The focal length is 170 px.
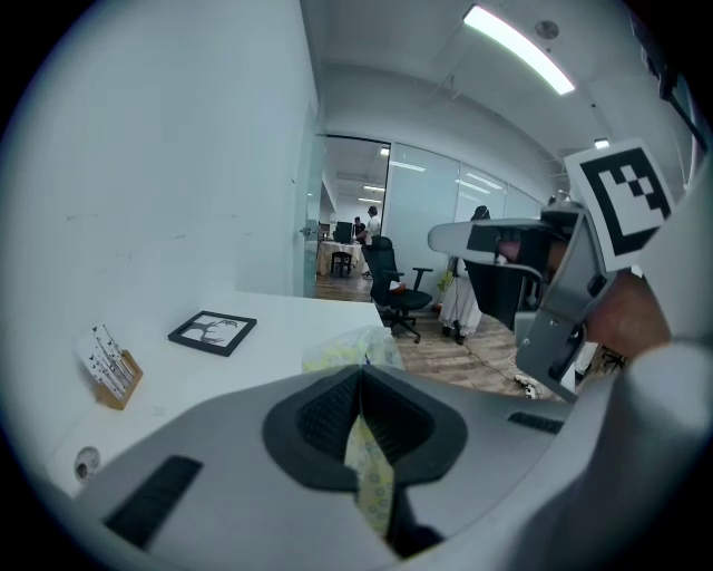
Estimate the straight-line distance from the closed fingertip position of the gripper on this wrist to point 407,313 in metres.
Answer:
1.609

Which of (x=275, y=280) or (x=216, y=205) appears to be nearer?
(x=216, y=205)

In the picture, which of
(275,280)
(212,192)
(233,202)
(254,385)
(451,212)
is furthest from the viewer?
(451,212)

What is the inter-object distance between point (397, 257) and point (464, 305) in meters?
0.987

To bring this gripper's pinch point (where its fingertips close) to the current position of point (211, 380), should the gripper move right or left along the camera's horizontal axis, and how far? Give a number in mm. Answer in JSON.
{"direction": "left", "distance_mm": 277}

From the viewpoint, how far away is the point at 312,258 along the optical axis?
5.796ft

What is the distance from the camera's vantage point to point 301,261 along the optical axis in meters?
1.360

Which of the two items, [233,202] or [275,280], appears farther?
[275,280]

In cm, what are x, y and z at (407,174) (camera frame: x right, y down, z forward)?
(65.4, -138.9, 183.2)

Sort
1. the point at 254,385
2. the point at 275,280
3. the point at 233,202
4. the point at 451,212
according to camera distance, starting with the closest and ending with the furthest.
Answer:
the point at 254,385 → the point at 233,202 → the point at 275,280 → the point at 451,212

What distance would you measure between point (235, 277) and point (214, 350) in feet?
1.314

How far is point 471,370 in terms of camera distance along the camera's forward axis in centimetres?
115.6

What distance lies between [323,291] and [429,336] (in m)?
1.622

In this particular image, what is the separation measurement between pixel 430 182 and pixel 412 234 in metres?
0.754

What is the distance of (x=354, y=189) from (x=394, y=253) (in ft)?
7.454

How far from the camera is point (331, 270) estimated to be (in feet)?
11.476

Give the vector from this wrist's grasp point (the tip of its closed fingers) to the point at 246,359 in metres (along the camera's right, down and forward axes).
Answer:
(-0.239, 0.107, 0.191)

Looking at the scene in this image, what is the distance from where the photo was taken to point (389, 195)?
1904mm

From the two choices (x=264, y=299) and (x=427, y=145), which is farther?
(x=427, y=145)

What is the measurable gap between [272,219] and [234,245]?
0.388 meters

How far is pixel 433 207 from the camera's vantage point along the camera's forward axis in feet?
6.437

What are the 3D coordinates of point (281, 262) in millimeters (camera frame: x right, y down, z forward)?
(-522, -154, 1112)

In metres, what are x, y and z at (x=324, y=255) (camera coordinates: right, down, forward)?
(-0.590, -0.550, 3.155)

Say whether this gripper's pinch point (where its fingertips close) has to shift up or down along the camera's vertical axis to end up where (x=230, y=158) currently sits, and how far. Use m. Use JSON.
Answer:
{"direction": "up", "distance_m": 0.498}

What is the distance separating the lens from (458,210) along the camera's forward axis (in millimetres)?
2005

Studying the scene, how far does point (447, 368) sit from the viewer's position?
1.190m

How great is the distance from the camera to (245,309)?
0.486 metres
